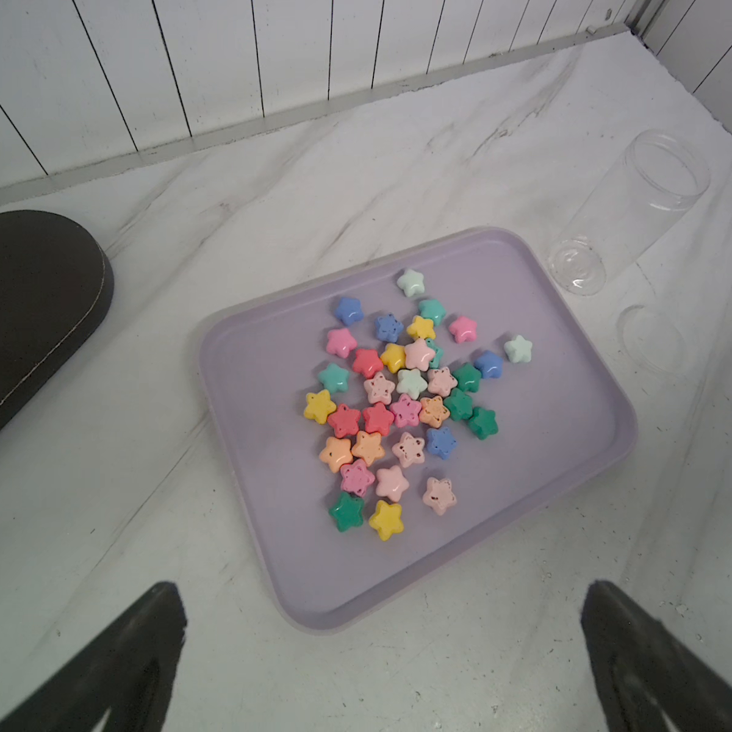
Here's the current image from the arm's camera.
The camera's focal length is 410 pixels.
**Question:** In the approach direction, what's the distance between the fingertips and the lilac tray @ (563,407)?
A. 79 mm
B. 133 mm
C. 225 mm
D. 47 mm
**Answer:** C.

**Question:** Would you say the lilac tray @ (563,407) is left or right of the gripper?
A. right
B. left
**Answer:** A.

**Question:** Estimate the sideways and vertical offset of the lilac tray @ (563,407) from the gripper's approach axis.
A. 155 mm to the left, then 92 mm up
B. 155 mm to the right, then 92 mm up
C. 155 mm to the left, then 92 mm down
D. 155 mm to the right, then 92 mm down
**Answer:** D.

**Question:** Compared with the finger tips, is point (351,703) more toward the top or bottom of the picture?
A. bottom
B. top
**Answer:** A.

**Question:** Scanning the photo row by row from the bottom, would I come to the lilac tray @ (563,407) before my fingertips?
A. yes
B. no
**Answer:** B.

